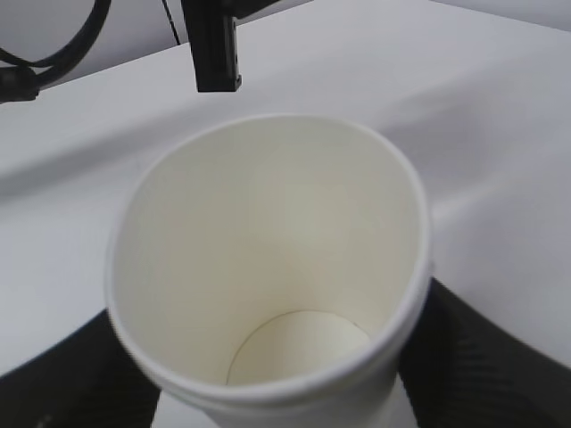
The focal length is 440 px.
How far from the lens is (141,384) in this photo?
9.4cm

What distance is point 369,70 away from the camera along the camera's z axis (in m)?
0.460

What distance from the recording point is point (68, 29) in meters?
0.595

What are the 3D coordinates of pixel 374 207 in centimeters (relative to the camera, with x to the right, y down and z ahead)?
(2.3, 0.3, 11.8)

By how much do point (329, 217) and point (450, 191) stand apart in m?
0.172

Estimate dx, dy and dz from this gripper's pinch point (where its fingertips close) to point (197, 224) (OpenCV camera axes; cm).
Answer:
(-2.4, -1.8, 0.2)

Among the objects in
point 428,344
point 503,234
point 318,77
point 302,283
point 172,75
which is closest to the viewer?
point 428,344

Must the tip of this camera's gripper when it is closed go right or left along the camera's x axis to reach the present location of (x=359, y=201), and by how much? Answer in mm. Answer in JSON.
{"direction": "right", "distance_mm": 21}

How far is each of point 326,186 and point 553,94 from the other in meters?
0.303

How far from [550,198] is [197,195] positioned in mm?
224

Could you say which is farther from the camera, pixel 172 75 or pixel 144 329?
pixel 172 75

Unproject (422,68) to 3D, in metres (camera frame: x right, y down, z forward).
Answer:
(0.134, -0.129, 0.436)

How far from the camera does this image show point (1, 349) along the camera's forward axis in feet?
0.837

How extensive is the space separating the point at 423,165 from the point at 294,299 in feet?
0.589

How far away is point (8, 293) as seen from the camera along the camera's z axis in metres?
0.295

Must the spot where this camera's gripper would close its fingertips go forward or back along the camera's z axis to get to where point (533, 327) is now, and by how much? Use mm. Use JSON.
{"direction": "forward", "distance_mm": 74}

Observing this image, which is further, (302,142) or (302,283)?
(302,283)

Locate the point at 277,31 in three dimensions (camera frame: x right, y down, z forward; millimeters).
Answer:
(-16, -245, 648)

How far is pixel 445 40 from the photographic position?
0.479 metres

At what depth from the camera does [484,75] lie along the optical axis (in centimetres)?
39.5

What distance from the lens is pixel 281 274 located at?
157mm

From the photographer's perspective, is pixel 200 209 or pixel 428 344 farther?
pixel 200 209

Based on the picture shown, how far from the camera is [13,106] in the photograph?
0.637 metres

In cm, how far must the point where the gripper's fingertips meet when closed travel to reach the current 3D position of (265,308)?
4.8

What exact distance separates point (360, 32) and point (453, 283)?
0.424 m

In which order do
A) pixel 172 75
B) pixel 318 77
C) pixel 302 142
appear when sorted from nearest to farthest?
pixel 302 142, pixel 318 77, pixel 172 75

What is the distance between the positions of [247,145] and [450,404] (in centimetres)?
7.8
